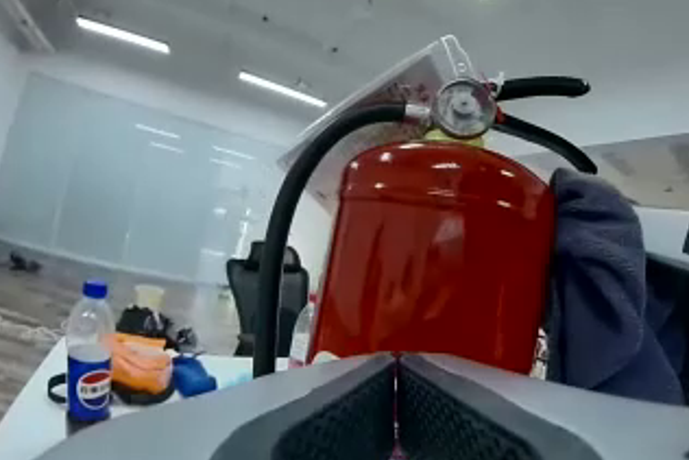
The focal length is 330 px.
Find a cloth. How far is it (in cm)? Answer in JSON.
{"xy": [598, 273], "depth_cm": 14.6}
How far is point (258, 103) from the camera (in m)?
5.301
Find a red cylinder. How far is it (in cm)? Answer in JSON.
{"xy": [443, 230], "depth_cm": 14.0}
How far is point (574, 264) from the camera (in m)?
0.153
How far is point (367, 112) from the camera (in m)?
0.203
